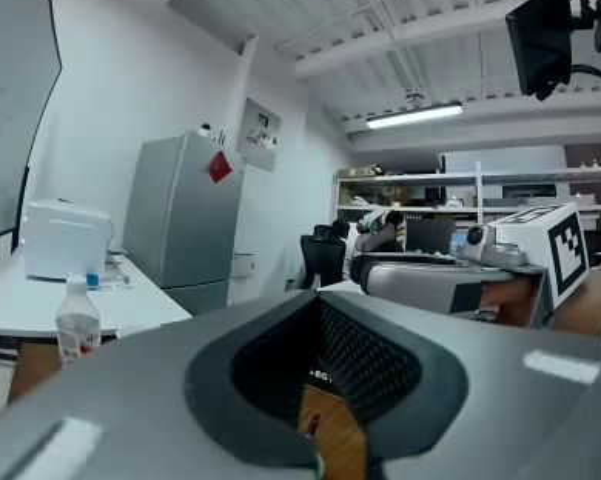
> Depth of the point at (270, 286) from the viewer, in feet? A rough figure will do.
8ft.
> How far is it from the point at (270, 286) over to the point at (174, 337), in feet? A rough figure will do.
8ft.
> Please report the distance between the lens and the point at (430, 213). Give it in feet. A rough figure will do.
9ft.
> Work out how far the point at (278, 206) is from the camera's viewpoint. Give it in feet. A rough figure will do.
8ft.
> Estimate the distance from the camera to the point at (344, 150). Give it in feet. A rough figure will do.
12ft.
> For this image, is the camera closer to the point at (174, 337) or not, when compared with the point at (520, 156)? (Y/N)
Y.
